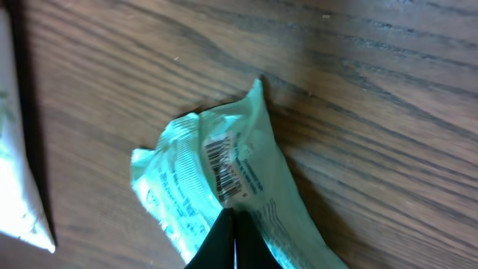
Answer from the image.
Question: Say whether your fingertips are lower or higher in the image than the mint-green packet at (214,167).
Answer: lower

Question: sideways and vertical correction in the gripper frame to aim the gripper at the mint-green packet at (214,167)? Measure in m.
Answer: left 0.008; up 0.021

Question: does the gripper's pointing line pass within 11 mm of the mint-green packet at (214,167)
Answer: no

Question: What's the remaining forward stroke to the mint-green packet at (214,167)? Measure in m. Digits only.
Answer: 0.006

